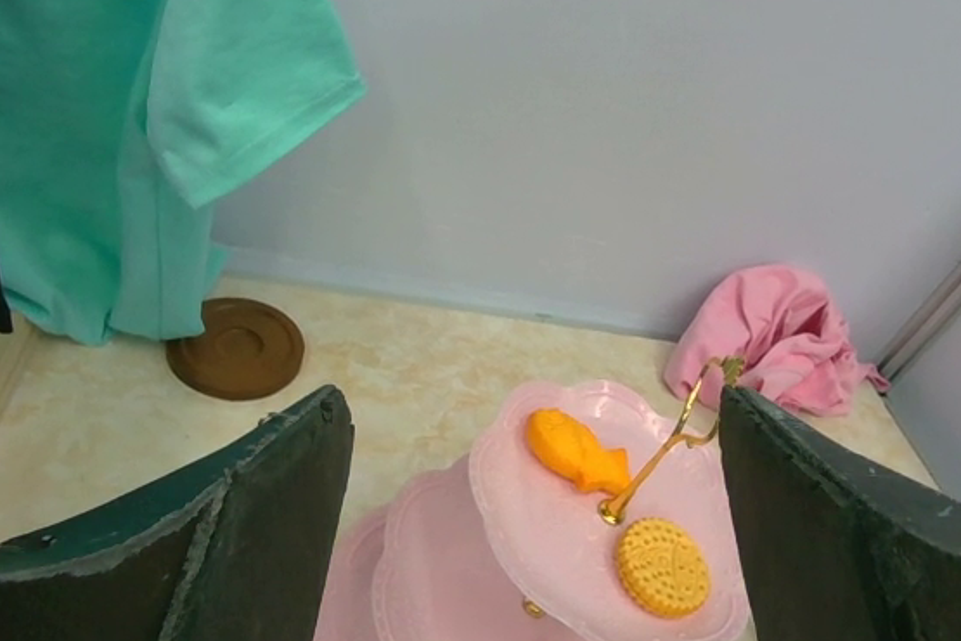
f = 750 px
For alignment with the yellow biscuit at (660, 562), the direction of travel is right.
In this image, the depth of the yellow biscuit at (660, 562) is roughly 351 mm.
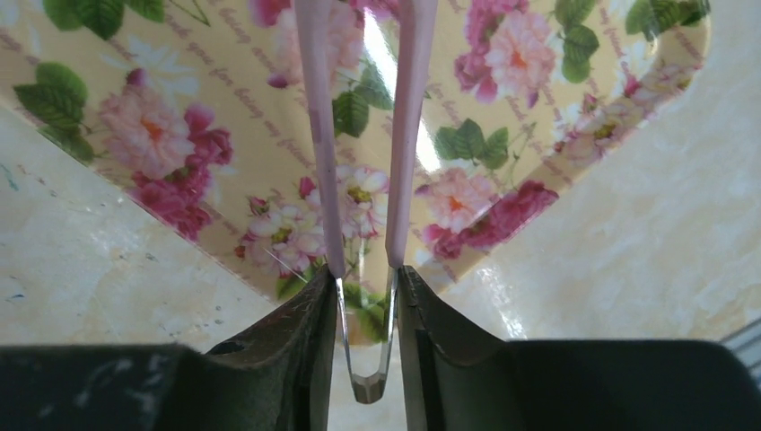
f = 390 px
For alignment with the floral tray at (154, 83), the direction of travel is left.
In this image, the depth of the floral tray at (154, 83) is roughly 133 mm.
